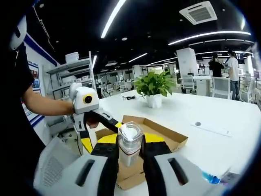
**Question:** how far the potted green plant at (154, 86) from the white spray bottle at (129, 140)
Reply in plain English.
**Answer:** Roughly 2.0 feet in a straight line.

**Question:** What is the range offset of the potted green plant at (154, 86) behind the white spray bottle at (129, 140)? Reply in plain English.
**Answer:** About 1.9 feet.

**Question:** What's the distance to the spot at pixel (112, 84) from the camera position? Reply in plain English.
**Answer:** Somewhere near 19.3 feet.

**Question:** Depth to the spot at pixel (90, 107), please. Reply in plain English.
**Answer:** Around 0.7 feet.

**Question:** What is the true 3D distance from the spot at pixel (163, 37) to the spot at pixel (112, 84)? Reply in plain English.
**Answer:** 14.4 feet or so.

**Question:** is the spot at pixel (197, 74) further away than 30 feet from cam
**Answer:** No.

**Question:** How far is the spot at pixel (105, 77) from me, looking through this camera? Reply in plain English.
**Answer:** Roughly 20.0 feet from the viewpoint.

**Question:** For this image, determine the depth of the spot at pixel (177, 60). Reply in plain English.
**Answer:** It's about 16.9 feet away.

